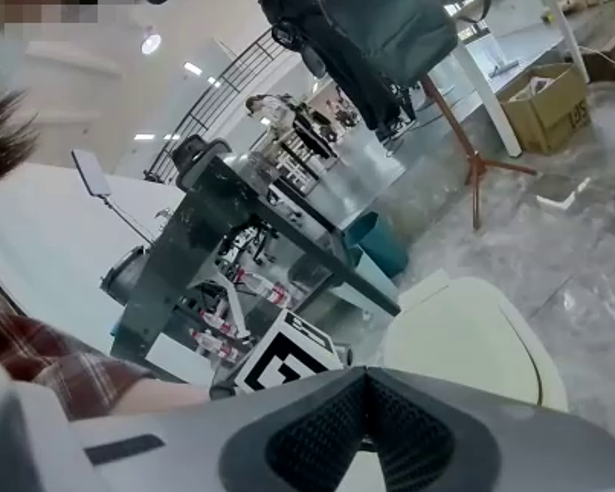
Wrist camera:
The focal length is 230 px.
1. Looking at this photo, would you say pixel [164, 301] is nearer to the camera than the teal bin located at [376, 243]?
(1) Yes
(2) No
(1) Yes
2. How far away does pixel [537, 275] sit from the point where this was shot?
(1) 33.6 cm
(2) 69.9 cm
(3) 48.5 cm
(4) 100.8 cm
(3) 48.5 cm
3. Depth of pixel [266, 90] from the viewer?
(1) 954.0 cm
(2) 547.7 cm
(2) 547.7 cm
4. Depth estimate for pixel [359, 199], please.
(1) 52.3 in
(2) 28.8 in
(1) 52.3 in
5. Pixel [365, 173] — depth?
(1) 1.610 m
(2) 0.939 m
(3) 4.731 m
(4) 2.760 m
(1) 1.610 m
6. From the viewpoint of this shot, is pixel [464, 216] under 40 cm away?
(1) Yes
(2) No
(2) No
